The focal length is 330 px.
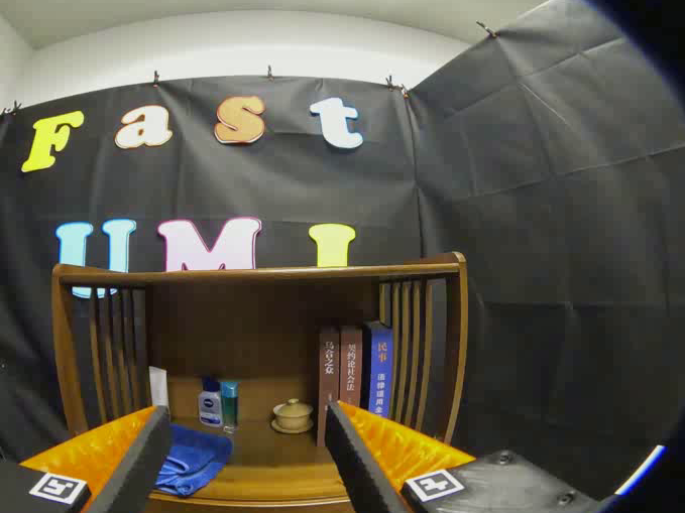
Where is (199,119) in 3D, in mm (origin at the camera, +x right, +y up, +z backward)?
(-556, 678, -1183)

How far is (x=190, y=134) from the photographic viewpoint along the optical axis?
45.19 inches

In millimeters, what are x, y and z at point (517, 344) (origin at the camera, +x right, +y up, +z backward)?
(549, -280, -868)

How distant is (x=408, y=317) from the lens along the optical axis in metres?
0.607

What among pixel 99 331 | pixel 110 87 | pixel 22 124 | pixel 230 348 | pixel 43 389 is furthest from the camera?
pixel 110 87

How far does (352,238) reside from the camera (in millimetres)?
1255

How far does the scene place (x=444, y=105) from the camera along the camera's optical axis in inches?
54.04

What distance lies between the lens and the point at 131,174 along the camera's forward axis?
1031mm

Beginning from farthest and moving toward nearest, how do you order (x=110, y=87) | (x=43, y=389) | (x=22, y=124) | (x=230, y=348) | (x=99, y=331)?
(x=110, y=87) → (x=22, y=124) → (x=43, y=389) → (x=230, y=348) → (x=99, y=331)

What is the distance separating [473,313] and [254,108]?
1265 millimetres

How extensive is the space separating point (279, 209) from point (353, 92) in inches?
33.69

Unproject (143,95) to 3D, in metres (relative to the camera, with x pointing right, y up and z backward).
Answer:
(-0.822, 0.872, -1.125)

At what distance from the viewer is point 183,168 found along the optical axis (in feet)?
3.640

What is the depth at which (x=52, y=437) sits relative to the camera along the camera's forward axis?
0.721 m

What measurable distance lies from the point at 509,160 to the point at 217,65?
1.430 m

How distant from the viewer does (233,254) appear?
3.620 ft

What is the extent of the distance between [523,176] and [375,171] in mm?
629

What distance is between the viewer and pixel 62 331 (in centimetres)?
29.7

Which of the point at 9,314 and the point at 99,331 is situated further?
the point at 9,314

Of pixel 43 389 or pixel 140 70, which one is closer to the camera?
pixel 43 389

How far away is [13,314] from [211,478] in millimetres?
1091

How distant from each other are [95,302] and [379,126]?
4.685 feet

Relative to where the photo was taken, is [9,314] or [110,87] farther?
[110,87]
